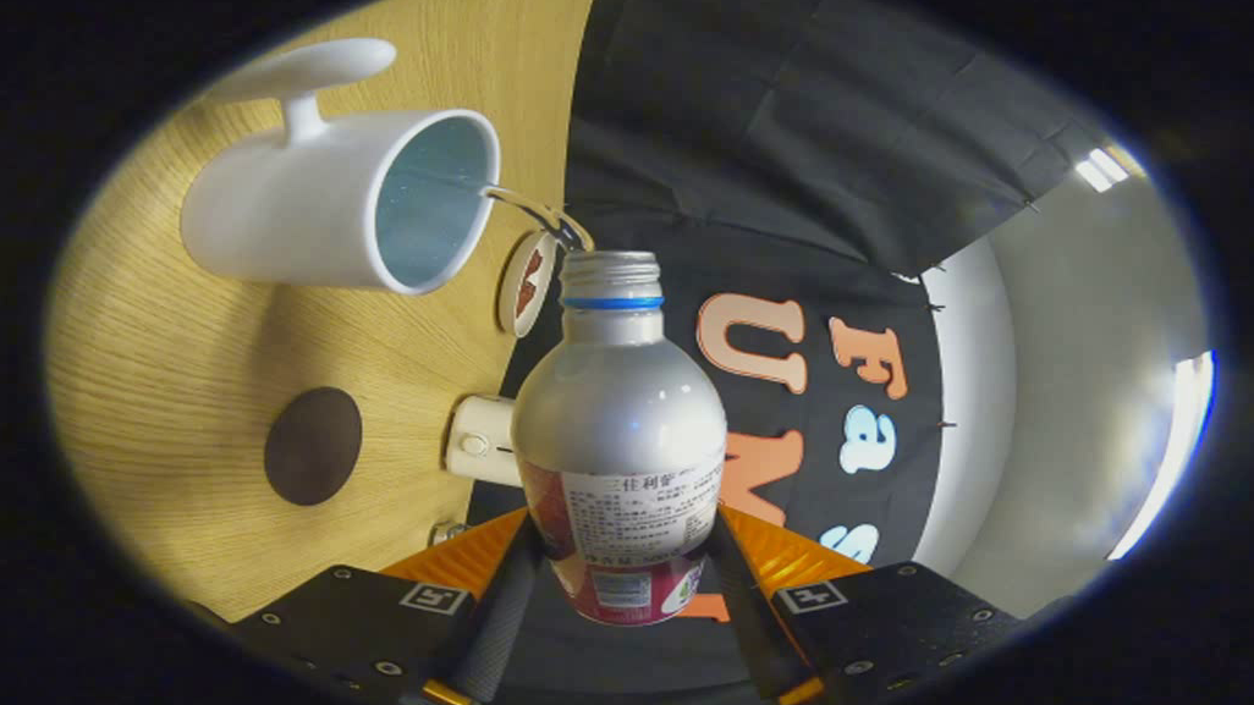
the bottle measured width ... 2.3 inches
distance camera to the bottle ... 3.8 inches
